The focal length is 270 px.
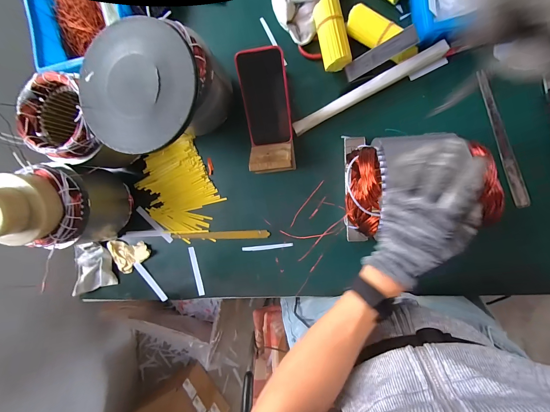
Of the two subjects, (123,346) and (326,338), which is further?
(123,346)

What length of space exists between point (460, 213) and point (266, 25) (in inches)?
19.77

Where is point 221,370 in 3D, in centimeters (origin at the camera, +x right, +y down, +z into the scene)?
(-26.7, 82.8, 132.9)

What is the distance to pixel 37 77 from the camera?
1.456 feet

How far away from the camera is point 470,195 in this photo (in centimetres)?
26.2

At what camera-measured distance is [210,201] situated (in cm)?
56.6

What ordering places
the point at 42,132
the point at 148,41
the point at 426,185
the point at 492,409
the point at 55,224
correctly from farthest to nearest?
the point at 42,132
the point at 55,224
the point at 148,41
the point at 426,185
the point at 492,409

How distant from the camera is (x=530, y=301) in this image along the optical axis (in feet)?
3.640

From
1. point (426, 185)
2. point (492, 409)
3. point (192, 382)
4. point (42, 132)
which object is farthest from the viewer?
point (192, 382)

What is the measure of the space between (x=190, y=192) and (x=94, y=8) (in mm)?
411

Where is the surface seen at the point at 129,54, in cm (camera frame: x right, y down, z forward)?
(-21.5, -22.5, 39.3)

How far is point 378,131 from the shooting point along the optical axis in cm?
51.8

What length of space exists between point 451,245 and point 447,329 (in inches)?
4.70

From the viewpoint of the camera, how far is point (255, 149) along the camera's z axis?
51.6 centimetres

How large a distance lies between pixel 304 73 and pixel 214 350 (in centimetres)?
87.6

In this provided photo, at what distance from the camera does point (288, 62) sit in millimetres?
533

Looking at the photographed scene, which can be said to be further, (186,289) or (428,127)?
(186,289)

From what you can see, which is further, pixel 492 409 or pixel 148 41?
pixel 148 41

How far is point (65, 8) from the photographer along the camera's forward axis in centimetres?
53.5

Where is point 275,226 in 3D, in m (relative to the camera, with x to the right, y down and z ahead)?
(0.000, 0.043, 0.560)

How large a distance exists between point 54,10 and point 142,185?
39.1 centimetres

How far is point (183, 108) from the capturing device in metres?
0.383

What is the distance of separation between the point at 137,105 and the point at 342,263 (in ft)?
1.440
